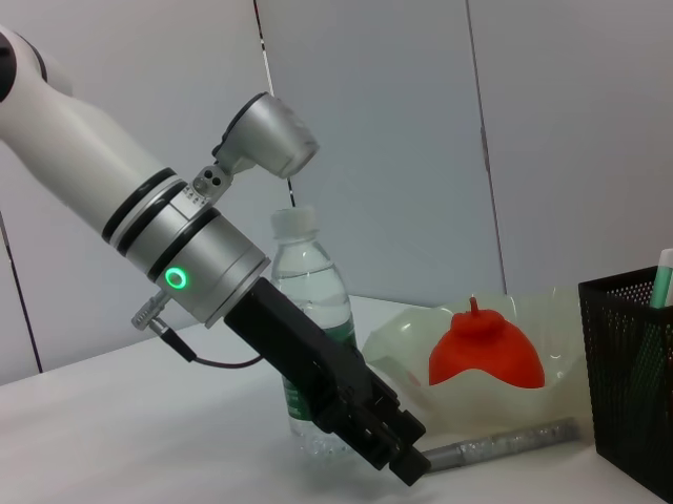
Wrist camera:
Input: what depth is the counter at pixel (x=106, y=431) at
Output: 0.589 meters
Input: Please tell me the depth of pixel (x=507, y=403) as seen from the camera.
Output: 0.418 meters
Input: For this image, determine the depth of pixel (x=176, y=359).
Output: 0.783 meters
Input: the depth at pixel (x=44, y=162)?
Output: 0.349 meters
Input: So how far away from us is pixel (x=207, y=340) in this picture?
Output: 0.849 meters
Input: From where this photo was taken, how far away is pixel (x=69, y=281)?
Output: 0.844 meters
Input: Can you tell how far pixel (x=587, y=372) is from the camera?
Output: 0.391 meters
